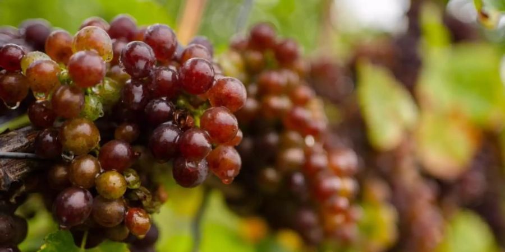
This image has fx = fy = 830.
**Question:** narrower than 4 centimetres, the single grape at <72, 206>?
[A] Yes
[B] No
**Answer:** A

**Question:** Teleop here, how wide is the green grape at <108, 92> so I can set the jaws? [cm]
**Answer:** 1.1 centimetres.

**Question:** Along the viewing direction, how far away is the green grape at <108, 92>?
[A] 30.8 centimetres
[B] 14.2 centimetres
**Answer:** A

**Question:** How far is it from the single grape at <72, 206> over to the green grape at <108, 92>?
[A] 3.0 centimetres
[B] 4.7 centimetres
**Answer:** B

